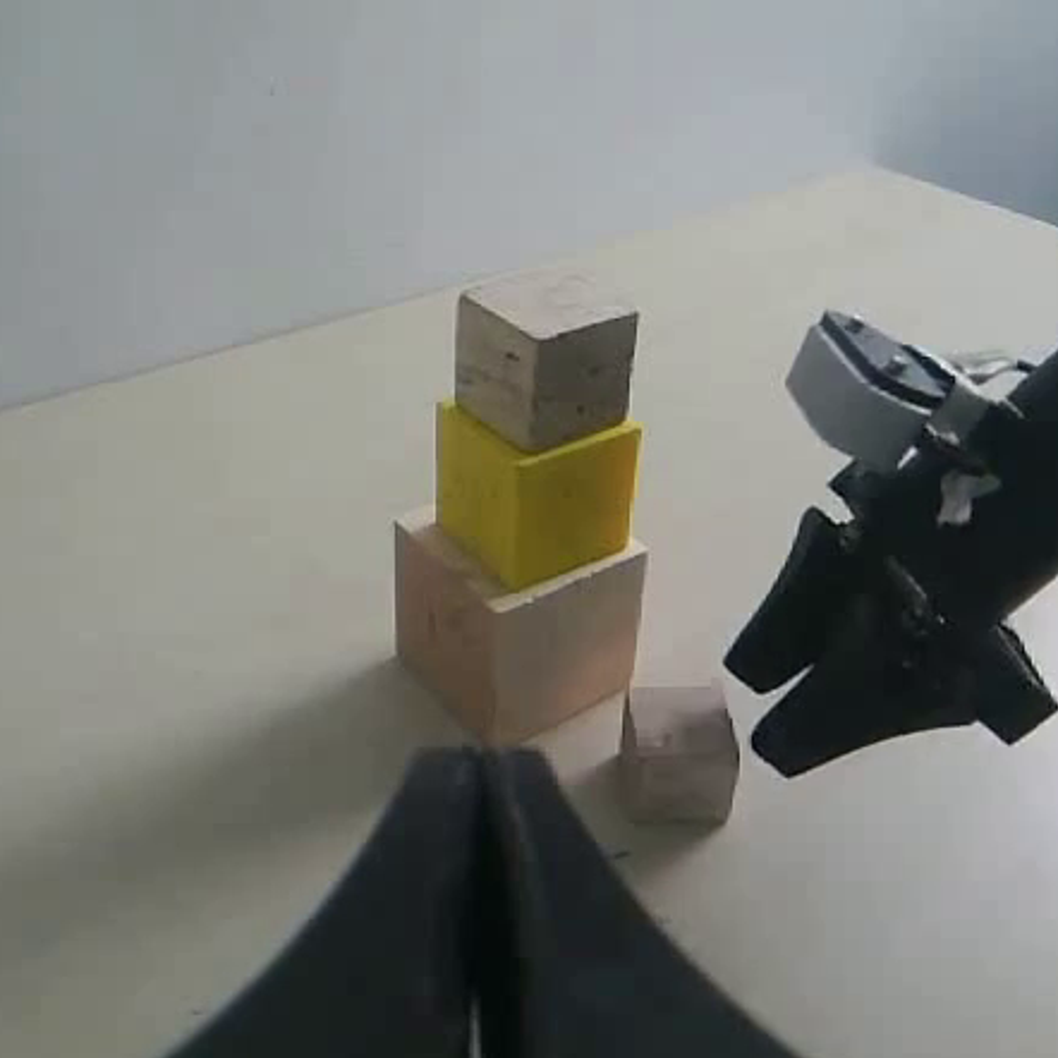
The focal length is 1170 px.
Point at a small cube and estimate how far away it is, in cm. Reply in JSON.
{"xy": [542, 341], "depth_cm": 41.9}
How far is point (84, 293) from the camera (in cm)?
73.2
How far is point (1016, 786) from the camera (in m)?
0.498
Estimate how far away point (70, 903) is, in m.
0.444
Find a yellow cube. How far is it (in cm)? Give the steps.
Location: (546, 513)
Endpoints: (439, 491), (630, 512)
Apparent span = √((630 − 439)² + (512 − 491)²) = 192 px
Real span ≈ 8.0 cm
Distance = focal length × real span / apparent span = 1170 × 8.0 / 192 = 48.8 cm
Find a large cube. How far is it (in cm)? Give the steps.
Location: (525, 659)
Endpoints: (395, 615), (633, 654)
Apparent span = √((633 − 395)² + (654 − 615)²) = 241 px
Real span ≈ 11.0 cm
Distance = focal length × real span / apparent span = 1170 × 11.0 / 241 = 53.4 cm
